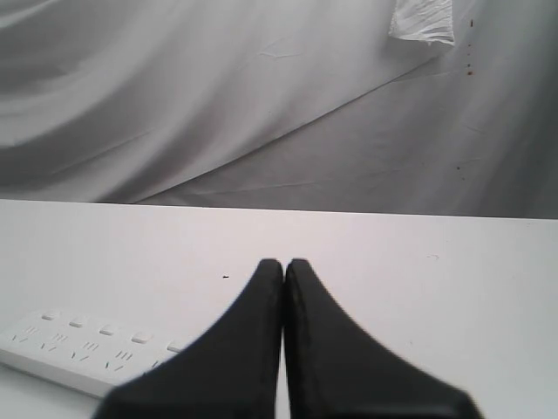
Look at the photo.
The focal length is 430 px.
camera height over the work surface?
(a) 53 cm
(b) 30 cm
(b) 30 cm
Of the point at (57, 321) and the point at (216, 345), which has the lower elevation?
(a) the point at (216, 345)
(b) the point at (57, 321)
(b) the point at (57, 321)
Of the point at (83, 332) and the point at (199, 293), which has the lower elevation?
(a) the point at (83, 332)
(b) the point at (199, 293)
(b) the point at (199, 293)
